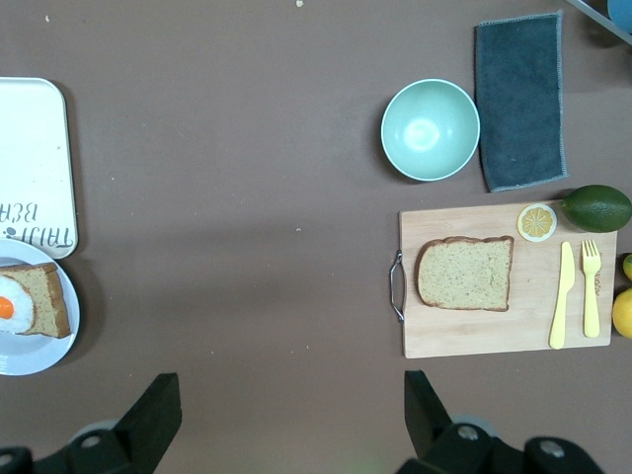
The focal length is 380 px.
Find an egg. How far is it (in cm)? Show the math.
Location: (16, 301)
Opposite edges: (17, 281), (17, 333)
Size in pixels = 333 - 281 = 52 px
Actual size ≈ 8.0 cm
Distance from the camera = focal length * actual size / size in pixels = 380 * 8.0 / 52 = 58.5 cm
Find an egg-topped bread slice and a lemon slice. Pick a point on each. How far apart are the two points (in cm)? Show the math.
Egg-topped bread slice: at (38, 280), depth ≈ 54.8 cm
Lemon slice: at (536, 219), depth ≈ 57.2 cm
Gap in the image plane ≈ 74.1 cm
Depth gap = 57.2 - 54.8 = 2.4 cm
Total distance = sqrt(gap in the image plane^2 + depth gap^2) = sqrt(74.1^2 + 2.4^2) = 74.1 cm
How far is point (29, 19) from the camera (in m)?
0.537
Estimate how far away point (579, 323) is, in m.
0.603
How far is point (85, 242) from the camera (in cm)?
59.0
